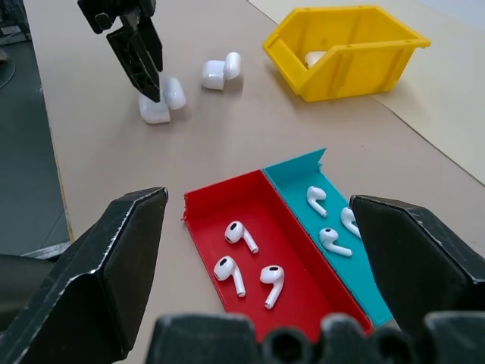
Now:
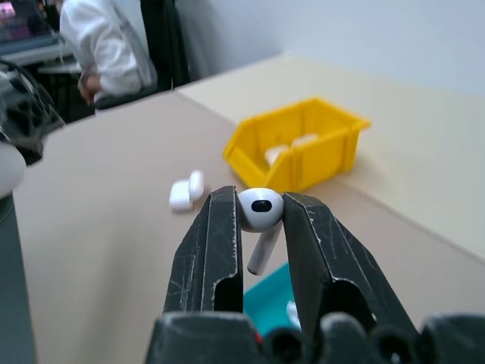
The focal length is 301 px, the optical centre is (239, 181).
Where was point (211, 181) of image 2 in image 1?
[246, 69]
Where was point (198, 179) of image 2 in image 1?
[235, 61]
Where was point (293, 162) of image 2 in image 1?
[342, 61]
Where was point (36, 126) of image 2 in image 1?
out of view
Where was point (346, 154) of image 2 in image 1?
[393, 71]
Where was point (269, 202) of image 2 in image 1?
moved
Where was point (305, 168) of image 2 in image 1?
[349, 73]
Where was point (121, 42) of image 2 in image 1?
out of view
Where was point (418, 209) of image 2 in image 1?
[447, 141]
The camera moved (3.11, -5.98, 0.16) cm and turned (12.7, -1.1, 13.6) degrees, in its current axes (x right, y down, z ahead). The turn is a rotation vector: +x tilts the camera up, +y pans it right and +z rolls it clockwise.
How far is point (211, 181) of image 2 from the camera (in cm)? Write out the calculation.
Same point in image 1: (246, 69)
Lens distortion: small
Without the rotation = (246, 69) rotated by (-12.7, 1.1, -13.6) degrees = (234, 140)
Disparity in y = 140 - 181 = -41 px
Pixels from centre = 140 - 181 = -41 px
Depth = (focal length * move down - pixels from centre * move ahead) / disparity = (301 * (-5.98) - (-41) * 0.16) / (-41) = (-1799.98 - (-6.56)) / (-41) = -1793.42 / (-41) = 43.7 cm
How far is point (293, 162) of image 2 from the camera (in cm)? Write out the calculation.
Same point in image 1: (342, 61)
Lens distortion: small
Without the rotation = (342, 61) rotated by (-12.7, 1.1, -13.6) degrees = (320, 112)
Disparity in y = 112 - 162 = -50 px
Pixels from centre = 112 - 181 = -69 px
Depth = (focal length * move down - pixels from centre * move ahead) / disparity = (301 * (-5.98) - (-69) * 0.16) / (-50) = (-1799.98 - (-11.04)) / (-50) = -1788.94 / (-50) = 35.8 cm
